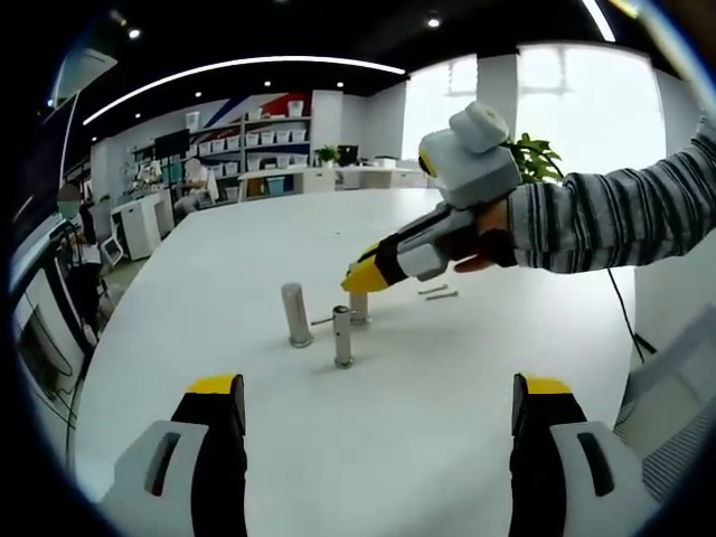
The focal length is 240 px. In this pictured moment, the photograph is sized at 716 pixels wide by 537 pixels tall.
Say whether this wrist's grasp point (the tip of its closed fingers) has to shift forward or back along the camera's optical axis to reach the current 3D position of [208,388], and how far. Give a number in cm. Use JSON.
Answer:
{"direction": "back", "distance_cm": 4.2}

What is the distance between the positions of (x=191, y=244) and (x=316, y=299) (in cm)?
42.7

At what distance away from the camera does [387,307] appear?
294mm

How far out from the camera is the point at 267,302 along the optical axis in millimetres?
288

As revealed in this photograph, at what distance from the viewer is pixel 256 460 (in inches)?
4.52

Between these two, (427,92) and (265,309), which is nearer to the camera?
(265,309)

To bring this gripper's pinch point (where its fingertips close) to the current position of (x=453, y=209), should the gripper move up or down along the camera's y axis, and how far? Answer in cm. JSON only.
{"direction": "up", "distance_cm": 11.1}

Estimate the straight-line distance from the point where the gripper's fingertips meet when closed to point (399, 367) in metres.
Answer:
0.10

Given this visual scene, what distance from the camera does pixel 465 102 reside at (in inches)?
98.96

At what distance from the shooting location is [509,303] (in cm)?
30.7

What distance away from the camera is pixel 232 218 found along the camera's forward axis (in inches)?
26.26

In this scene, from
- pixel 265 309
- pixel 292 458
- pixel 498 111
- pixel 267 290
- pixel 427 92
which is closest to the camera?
pixel 292 458

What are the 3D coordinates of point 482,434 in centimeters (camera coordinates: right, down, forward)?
(8.7, 12.7, 14.2)

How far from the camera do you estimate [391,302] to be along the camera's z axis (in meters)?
0.30

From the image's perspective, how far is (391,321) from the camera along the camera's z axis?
0.882ft

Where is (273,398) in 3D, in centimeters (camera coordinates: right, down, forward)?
(-8.4, 10.5, 16.7)

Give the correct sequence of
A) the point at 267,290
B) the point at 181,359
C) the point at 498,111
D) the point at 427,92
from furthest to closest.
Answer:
the point at 427,92, the point at 498,111, the point at 267,290, the point at 181,359

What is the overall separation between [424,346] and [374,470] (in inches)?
5.47

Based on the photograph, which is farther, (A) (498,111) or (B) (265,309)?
(A) (498,111)

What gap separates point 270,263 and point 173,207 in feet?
12.95

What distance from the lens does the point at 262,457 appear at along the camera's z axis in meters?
0.12

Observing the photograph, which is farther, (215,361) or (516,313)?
(516,313)

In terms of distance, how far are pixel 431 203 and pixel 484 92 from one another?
8.444 ft

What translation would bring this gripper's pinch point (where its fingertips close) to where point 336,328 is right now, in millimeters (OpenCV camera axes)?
(-33, -15, 70)

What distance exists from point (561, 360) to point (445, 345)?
15.2 centimetres

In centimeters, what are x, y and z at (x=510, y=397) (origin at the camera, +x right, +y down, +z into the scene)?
(12.8, 11.4, 17.0)

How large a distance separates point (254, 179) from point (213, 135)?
159.0cm
